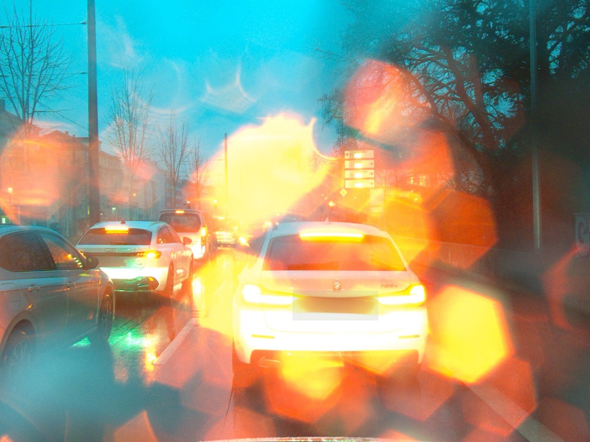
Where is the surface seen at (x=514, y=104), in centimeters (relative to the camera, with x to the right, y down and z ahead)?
(543, -274, 1470)

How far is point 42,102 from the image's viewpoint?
14085mm

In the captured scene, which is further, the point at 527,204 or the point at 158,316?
the point at 527,204

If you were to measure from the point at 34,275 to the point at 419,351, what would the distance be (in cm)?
339

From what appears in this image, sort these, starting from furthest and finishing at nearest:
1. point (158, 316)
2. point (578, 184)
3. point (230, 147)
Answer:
point (230, 147) → point (578, 184) → point (158, 316)

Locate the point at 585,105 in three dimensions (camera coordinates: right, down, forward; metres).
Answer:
(5.48, -2.07, 11.26)

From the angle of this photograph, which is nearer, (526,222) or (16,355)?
(16,355)

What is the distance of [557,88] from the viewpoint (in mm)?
13411

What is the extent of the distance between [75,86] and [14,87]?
1331mm

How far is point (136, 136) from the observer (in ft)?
77.1

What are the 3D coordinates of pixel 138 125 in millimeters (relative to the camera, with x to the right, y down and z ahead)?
(-6238, -3635, 23744)

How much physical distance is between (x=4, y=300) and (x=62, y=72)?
10572 millimetres

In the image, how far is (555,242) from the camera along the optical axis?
14.1 metres

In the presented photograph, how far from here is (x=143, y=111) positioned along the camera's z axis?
2429cm

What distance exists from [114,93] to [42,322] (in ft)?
67.4

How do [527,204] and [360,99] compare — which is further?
[360,99]

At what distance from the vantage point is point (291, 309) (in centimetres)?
495

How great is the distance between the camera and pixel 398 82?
1735 centimetres

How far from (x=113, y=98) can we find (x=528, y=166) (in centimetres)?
1648

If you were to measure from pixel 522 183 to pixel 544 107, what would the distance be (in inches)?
72.9

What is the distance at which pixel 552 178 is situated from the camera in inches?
536

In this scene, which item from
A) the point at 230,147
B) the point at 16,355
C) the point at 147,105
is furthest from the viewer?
the point at 230,147

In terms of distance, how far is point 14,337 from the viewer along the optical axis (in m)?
4.58
